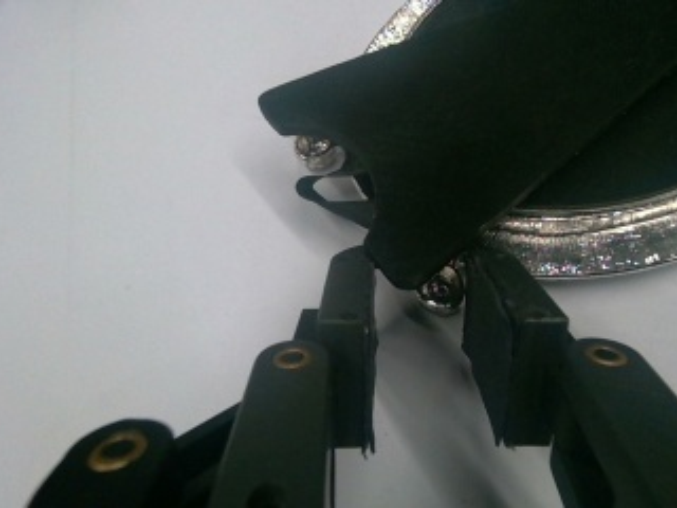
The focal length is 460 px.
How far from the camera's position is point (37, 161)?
6.43 inches

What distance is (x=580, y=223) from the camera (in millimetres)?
113

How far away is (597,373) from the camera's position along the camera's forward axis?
2.45 inches

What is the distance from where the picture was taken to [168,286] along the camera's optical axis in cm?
13.2

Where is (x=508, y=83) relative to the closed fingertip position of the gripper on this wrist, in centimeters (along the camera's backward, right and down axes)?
(-0.4, 2.5, -5.3)

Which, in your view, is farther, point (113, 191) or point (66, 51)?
point (66, 51)

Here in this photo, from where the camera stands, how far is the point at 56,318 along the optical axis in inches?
5.28

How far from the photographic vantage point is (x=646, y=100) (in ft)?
0.381

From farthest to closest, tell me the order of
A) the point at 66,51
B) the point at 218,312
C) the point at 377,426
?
1. the point at 66,51
2. the point at 218,312
3. the point at 377,426

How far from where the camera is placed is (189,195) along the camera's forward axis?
145 millimetres

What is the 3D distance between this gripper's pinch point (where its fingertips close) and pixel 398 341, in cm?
1.4

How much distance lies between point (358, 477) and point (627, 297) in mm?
76

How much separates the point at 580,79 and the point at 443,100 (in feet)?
0.143

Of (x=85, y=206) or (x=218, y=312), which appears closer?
(x=218, y=312)

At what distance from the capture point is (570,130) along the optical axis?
0.358ft

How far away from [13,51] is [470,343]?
211mm

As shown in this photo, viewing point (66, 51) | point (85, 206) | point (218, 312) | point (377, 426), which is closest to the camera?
point (377, 426)

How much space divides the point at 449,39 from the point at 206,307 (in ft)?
0.300

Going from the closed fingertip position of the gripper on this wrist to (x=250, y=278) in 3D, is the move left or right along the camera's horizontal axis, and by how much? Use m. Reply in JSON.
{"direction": "left", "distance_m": 0.043}

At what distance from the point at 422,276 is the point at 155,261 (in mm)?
82

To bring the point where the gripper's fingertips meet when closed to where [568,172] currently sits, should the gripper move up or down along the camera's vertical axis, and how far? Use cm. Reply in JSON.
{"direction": "up", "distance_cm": 3.0}

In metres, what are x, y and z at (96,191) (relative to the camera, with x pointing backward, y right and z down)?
(-0.152, -0.076, -0.020)

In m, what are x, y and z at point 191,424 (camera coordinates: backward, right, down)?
(-0.113, -0.035, 0.041)

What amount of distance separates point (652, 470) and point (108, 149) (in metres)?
0.169

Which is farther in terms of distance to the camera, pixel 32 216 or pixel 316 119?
pixel 32 216

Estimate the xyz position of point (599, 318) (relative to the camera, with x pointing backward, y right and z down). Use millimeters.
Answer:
(-105, 63, 15)

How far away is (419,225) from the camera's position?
94 mm
